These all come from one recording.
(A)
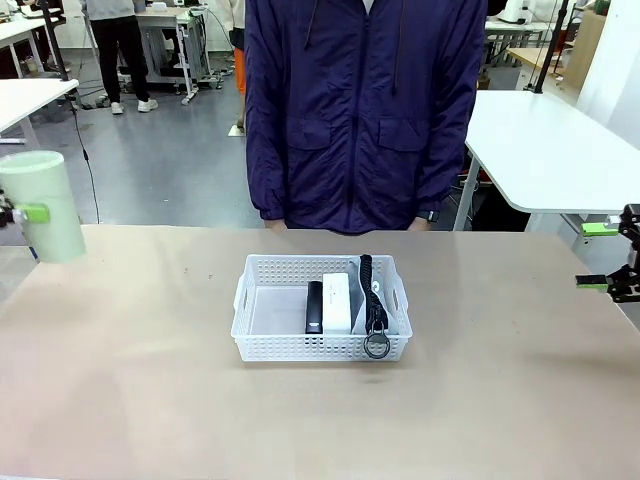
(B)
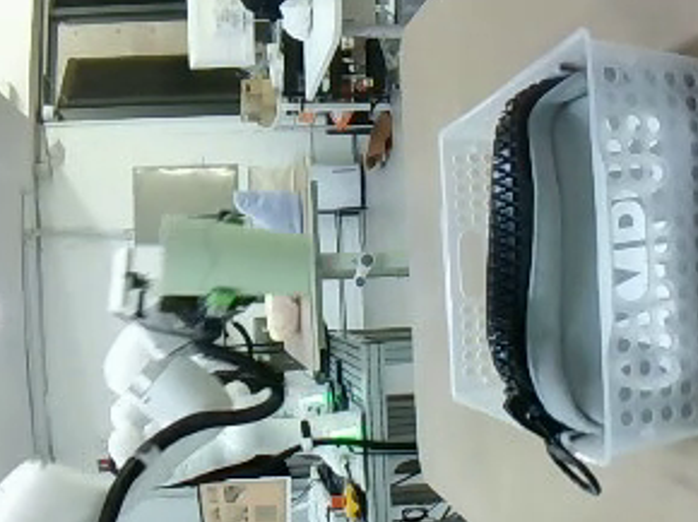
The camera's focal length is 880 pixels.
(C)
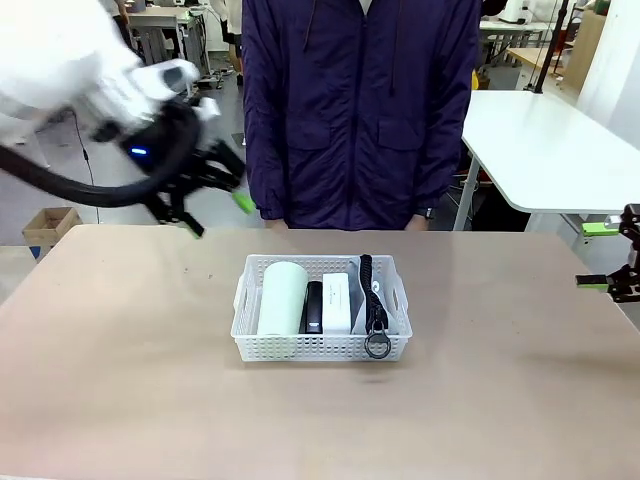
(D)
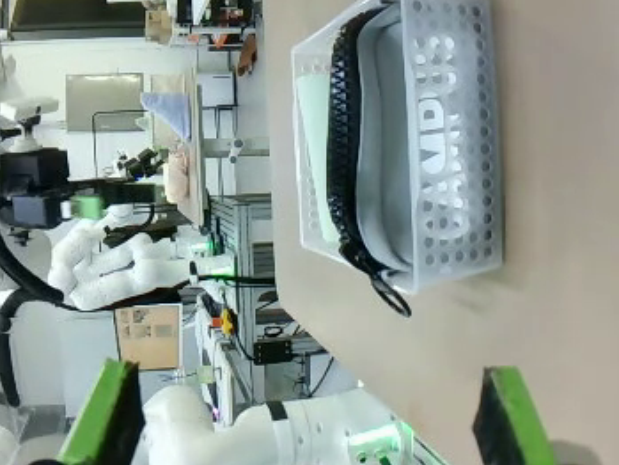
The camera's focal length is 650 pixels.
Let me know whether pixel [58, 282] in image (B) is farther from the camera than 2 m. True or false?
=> true
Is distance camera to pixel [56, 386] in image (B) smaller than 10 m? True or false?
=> true
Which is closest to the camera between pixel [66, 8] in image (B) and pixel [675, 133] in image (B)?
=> pixel [675, 133] in image (B)
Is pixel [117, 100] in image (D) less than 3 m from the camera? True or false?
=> false
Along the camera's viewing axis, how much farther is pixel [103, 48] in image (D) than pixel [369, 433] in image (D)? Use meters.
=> 4.19 m
